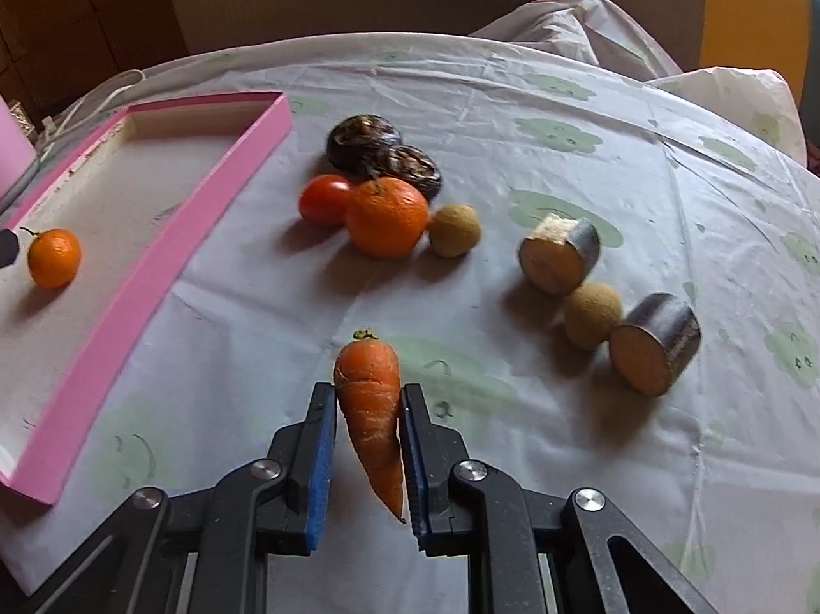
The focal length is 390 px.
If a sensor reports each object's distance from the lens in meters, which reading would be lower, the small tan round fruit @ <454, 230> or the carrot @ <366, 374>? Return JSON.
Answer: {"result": "the carrot"}
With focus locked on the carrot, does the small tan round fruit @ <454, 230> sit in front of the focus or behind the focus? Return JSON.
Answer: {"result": "behind the focus"}
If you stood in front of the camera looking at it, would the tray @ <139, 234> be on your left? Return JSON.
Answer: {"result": "no"}
